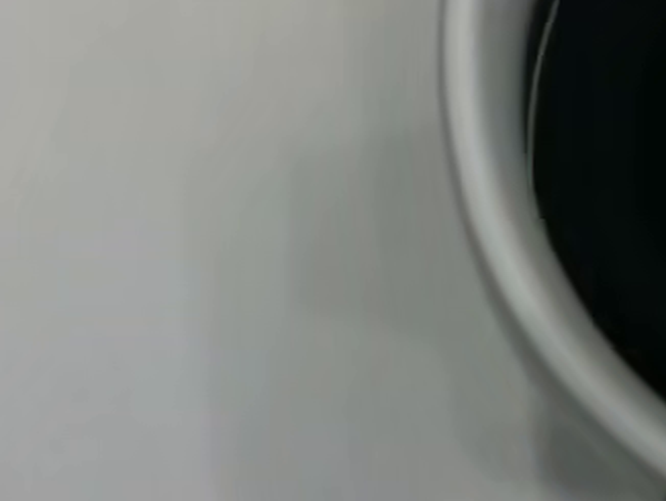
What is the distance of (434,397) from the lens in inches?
7.63

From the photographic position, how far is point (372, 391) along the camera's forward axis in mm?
197

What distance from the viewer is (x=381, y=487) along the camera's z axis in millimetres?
195

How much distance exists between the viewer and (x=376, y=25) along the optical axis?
0.207 m

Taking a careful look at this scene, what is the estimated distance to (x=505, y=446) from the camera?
0.189 m

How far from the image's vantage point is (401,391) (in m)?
0.196

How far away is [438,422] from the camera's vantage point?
0.193 m
